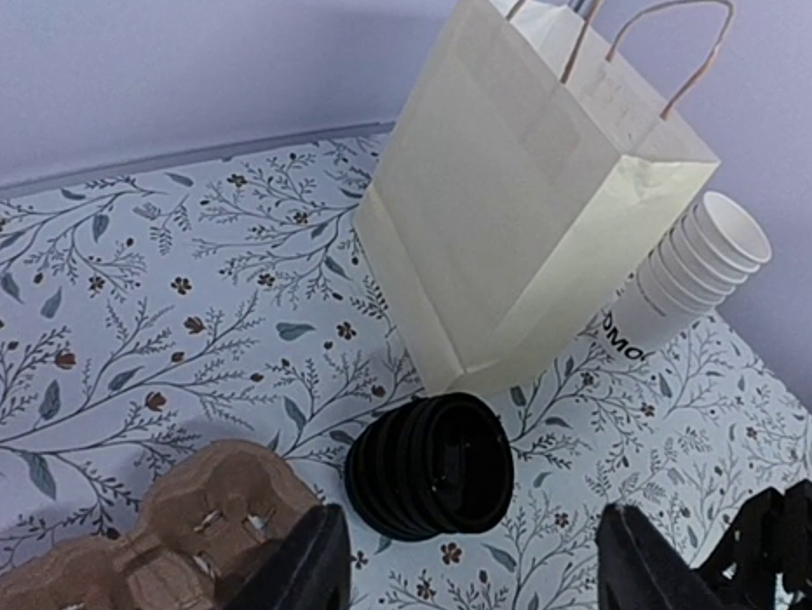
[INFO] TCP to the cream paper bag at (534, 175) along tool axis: 282 millimeters.
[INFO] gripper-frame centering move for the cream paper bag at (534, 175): Right: 37 millimeters and down: 38 millimeters.
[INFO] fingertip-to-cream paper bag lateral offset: Right: 37 millimeters.
